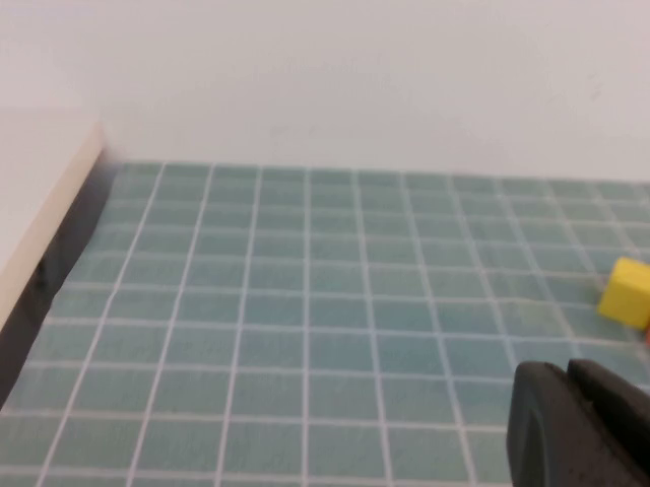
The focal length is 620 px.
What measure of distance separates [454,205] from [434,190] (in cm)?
3.3

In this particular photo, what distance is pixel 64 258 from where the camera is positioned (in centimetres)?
59.7

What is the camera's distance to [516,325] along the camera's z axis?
1.556ft

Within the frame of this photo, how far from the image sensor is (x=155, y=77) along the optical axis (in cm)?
59.3

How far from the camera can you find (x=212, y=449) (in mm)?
364

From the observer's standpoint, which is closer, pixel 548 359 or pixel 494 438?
pixel 494 438

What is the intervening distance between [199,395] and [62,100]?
0.361 metres

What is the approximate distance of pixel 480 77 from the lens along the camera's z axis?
603 millimetres

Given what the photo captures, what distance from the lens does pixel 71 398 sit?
0.389 m

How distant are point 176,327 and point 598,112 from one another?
46.5cm

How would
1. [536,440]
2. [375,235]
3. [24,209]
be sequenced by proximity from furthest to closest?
[375,235] → [24,209] → [536,440]

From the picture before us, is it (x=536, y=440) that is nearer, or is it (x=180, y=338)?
(x=536, y=440)

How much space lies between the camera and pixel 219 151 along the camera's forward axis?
0.639m

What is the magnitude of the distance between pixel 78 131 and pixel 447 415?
44.8 cm

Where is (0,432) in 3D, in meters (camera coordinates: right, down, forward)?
(-0.191, 0.106, 0.364)

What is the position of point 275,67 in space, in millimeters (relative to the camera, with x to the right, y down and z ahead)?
(-49, -176, 590)

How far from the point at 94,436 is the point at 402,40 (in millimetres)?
427

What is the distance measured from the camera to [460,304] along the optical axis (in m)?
0.490

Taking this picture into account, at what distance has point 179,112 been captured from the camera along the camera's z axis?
0.613 metres

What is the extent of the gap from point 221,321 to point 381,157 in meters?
0.278

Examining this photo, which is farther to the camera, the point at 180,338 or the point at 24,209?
the point at 24,209

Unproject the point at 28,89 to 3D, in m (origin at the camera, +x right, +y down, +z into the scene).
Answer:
(-0.285, -0.155, 0.597)

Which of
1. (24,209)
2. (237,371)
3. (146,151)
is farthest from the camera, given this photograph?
(146,151)
